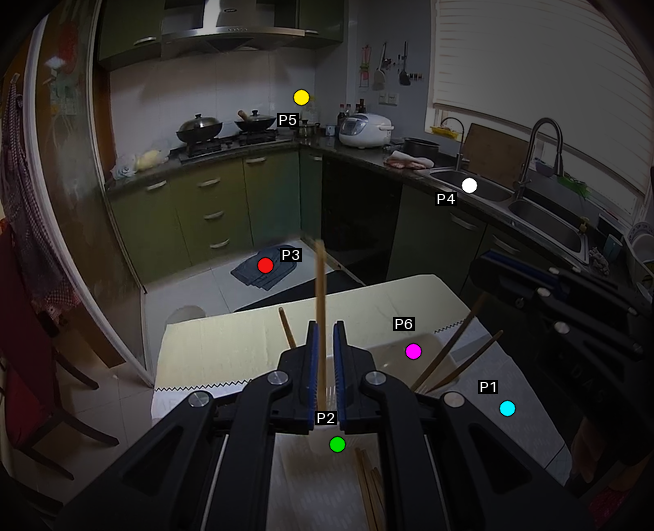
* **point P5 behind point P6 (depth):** 1618 mm
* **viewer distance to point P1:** 281 mm
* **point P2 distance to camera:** 220 mm
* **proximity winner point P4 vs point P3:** point P4
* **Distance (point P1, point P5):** 2395 mm
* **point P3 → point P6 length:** 1618 mm
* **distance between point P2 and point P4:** 1185 mm
